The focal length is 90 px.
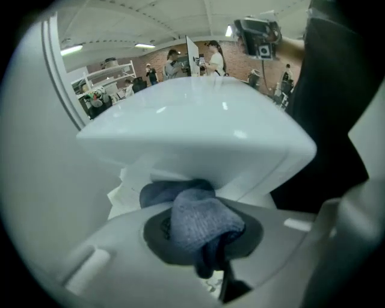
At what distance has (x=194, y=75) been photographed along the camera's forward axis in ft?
4.356
